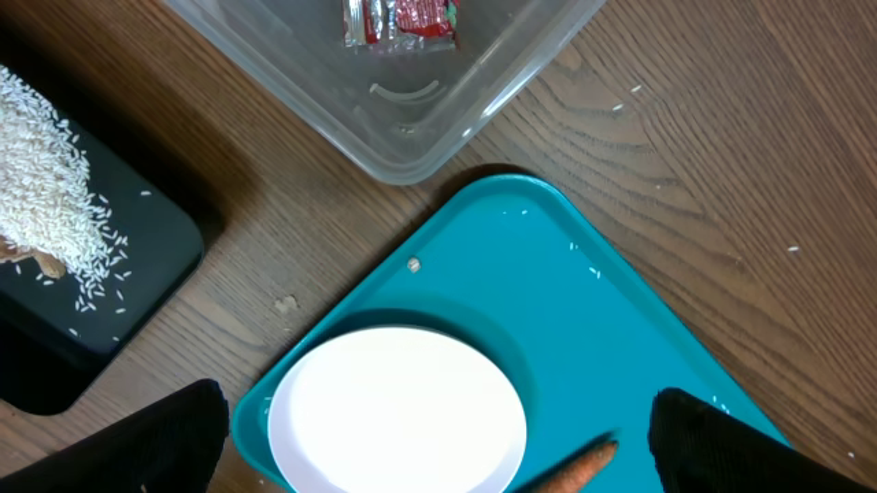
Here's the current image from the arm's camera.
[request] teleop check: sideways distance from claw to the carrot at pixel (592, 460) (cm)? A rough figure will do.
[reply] Something like 12cm right.
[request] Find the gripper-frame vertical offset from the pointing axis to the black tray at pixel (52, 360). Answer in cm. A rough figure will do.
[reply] Move the gripper 14cm down.
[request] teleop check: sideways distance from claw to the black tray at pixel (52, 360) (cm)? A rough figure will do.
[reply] Something like 27cm left.
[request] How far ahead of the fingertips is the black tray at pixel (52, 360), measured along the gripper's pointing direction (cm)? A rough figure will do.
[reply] It's 17cm.
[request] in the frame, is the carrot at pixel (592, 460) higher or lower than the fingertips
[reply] The carrot at pixel (592, 460) is lower in the frame.
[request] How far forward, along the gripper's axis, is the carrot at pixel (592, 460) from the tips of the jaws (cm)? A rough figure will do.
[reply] Approximately 17cm.
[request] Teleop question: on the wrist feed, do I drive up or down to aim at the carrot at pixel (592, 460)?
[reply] Move down in the image.
